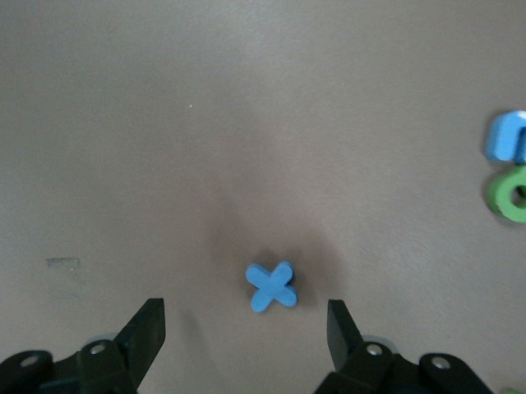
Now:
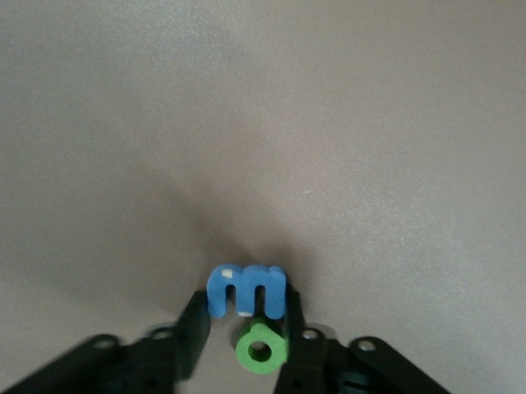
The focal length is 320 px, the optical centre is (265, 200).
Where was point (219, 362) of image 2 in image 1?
[469, 206]
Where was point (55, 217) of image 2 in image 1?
[357, 25]
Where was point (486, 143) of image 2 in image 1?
out of view
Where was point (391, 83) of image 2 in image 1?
out of view
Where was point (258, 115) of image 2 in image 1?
out of view
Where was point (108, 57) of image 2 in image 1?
out of view
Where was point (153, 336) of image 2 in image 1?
on the gripper
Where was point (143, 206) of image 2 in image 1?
[446, 29]
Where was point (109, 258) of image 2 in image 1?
[396, 76]
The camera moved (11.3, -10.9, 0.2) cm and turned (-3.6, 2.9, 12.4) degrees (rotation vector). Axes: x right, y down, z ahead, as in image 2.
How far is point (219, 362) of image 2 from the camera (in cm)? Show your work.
Same point in image 1: (469, 206)
Lens distortion: small
Without the rotation = (469, 206) rotated by (3.6, -2.9, -12.4) degrees = (442, 145)
Parallax in x = 442 − 219 = 223 px
Pixels from centre = 442 − 265 = 177 px
Depth = (focal length × move right − pixels from centre × move ahead) / parallax = (320 × 11.3 − 177 × 0.2) / 223 = (3616 − 35.4) / 223 = 3580.6 / 223 = 16.1 cm
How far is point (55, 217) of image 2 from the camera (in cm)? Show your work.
Same point in image 1: (357, 25)
Lens distortion: small
Without the rotation = (357, 25) rotated by (3.6, -2.9, -12.4) degrees = (300, -15)
Parallax in x = 300 − 55 = 245 px
Pixels from centre = 300 − 265 = 35 px
Depth = (focal length × move right − pixels from centre × move ahead) / parallax = (320 × 11.3 − 35 × 0.2) / 245 = (3616 − 7) / 245 = 3609 / 245 = 14.7 cm
